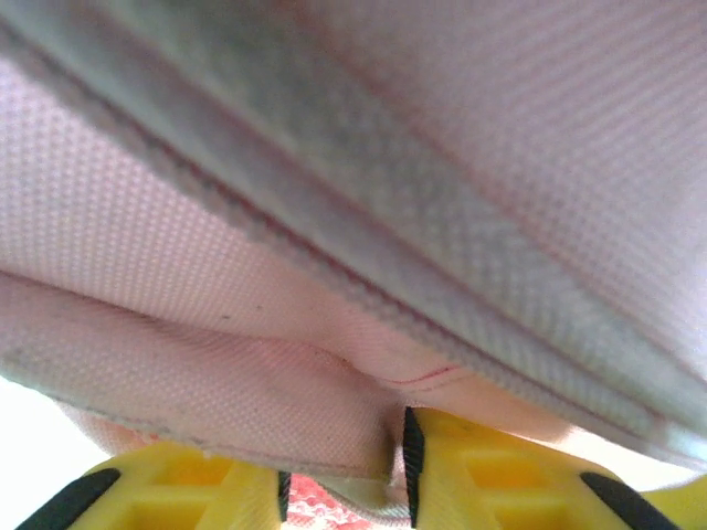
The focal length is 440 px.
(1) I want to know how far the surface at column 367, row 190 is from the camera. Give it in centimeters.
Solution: 5.1 centimeters.
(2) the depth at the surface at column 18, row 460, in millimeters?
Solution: 135 millimeters.
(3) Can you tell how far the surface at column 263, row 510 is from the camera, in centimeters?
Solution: 7.0 centimeters.
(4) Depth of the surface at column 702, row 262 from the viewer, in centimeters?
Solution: 6.5 centimeters.
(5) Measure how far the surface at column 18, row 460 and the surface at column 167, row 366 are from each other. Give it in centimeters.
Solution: 10.9 centimeters.
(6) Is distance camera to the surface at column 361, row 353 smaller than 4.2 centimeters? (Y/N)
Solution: N.
